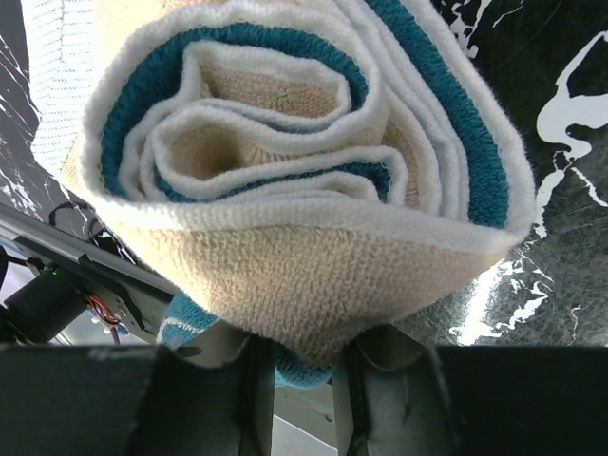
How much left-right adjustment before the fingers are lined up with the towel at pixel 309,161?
Right by 2 millimeters.
